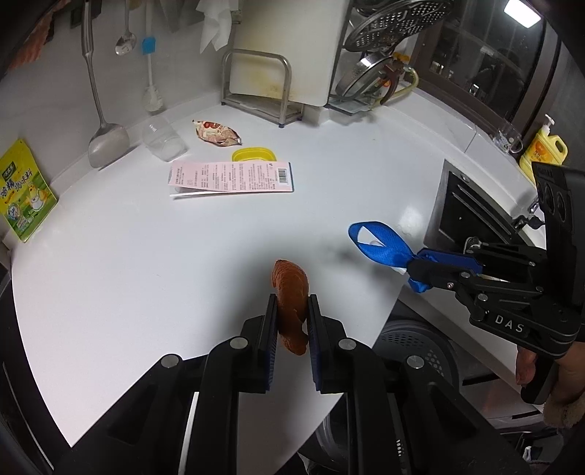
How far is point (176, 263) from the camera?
0.24m

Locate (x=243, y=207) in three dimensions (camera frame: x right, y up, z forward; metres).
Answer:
(-0.068, 0.052, 0.306)

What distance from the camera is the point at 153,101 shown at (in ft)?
1.12

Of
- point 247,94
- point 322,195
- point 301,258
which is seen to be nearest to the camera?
point 301,258

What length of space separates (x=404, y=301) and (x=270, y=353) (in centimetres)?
28.2

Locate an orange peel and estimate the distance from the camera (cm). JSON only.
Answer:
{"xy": [291, 289], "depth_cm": 11.1}

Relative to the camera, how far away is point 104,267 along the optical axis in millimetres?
218

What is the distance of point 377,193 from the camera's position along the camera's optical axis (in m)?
0.37

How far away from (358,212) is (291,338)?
10.70 inches

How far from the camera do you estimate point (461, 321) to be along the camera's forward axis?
25.0 centimetres

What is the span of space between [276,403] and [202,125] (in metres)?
0.48

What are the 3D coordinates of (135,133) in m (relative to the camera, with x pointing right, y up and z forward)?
(-0.348, 0.247, 0.363)

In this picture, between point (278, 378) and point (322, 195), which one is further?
point (322, 195)

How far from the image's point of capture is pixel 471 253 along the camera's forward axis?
5.70 inches

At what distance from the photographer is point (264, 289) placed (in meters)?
0.24

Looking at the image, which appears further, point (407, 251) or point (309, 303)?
point (407, 251)

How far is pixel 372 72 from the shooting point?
0.36 metres

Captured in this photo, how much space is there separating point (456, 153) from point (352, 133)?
15.42 inches
